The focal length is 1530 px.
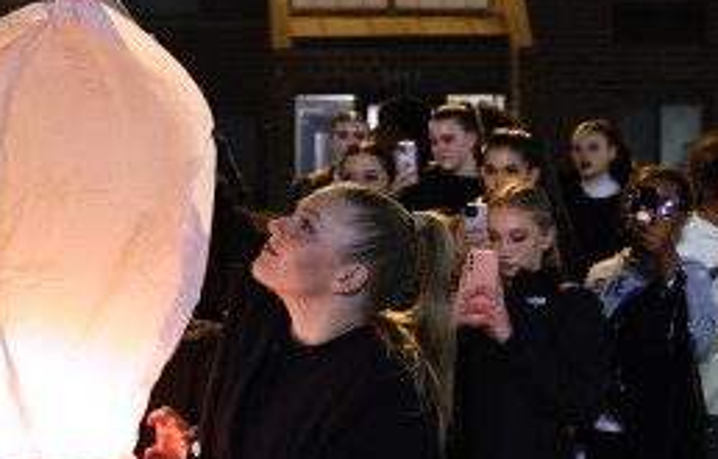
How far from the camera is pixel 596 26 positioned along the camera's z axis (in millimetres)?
20765

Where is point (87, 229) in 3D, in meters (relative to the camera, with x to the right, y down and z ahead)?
(-0.45, 0.00, 2.56)

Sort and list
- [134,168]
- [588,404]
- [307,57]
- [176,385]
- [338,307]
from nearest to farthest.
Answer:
[134,168] < [338,307] < [176,385] < [588,404] < [307,57]

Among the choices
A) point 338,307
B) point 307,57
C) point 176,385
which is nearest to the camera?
point 338,307

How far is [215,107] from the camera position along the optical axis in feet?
69.8

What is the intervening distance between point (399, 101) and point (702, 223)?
195 cm

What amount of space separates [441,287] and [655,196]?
1676 millimetres

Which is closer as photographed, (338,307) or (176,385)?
(338,307)

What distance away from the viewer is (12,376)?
8.29ft

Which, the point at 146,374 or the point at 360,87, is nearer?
the point at 146,374

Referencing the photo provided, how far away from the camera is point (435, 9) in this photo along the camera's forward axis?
65.9ft

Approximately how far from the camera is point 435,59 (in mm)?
19841

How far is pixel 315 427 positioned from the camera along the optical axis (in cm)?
300

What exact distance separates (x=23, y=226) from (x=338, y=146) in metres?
5.15

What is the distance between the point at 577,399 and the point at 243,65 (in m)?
17.2

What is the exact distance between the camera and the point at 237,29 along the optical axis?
21396 millimetres

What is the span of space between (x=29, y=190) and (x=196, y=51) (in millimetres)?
19091

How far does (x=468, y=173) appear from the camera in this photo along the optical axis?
6.88m

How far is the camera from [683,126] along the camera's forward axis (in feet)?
70.3

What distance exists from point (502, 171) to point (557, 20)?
49.0ft

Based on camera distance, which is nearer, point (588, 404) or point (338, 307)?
point (338, 307)

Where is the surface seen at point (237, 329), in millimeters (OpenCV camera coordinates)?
(-256, 211, 3253)

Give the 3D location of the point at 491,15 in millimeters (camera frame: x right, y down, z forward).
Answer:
(1736, -2815, 20080)
